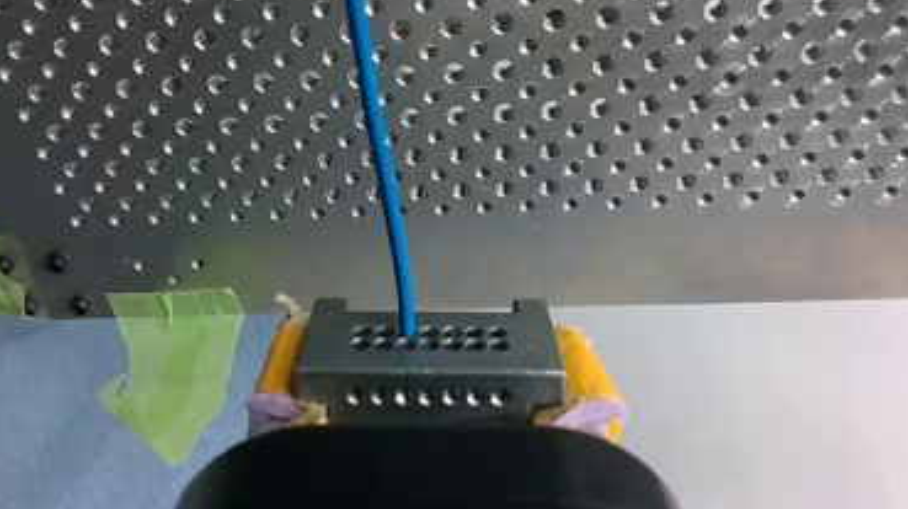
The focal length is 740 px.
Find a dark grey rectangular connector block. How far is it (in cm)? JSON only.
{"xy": [471, 372], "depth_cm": 11.0}
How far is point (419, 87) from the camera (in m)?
0.309
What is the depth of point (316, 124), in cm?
32.6
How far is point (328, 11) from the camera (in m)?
0.291
